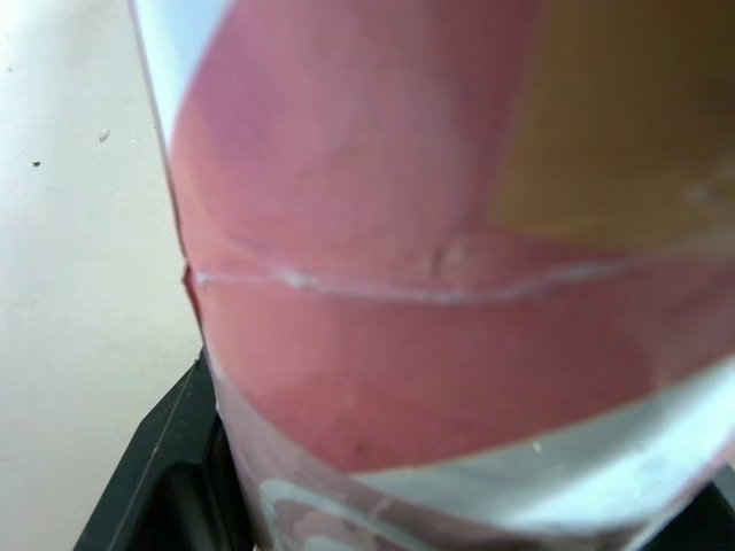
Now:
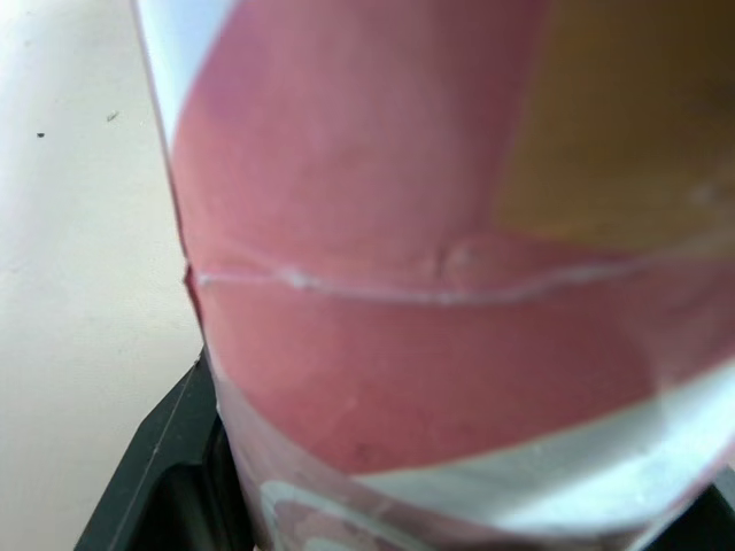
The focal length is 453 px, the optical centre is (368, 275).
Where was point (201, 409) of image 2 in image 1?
on the gripper
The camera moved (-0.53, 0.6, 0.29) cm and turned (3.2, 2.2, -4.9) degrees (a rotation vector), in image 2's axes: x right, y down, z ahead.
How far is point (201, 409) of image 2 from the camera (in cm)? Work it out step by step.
Same point in image 1: it moves with the camera, so can't triangulate
Depth by eye ≈ 6.8 cm
